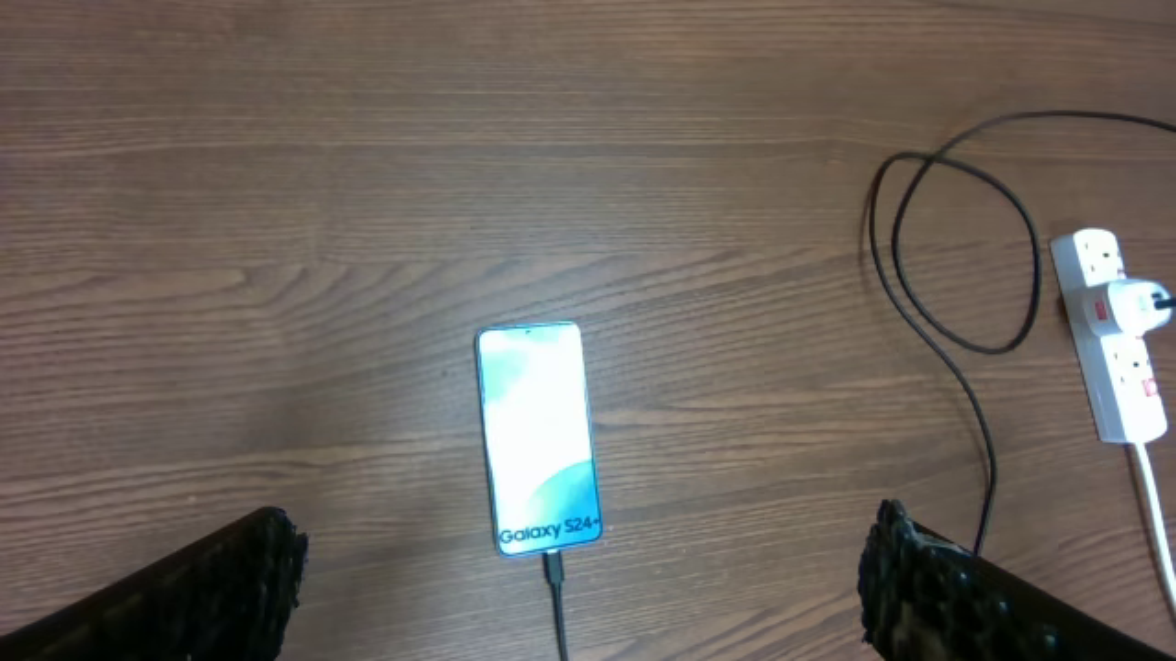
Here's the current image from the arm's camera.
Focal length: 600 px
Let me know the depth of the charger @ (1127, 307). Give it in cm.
53.3cm
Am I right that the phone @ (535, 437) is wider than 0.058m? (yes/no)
Yes
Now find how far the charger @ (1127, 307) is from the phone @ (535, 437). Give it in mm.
543mm
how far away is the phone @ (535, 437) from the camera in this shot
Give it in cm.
42.2cm
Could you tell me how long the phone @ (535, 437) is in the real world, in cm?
15.8cm
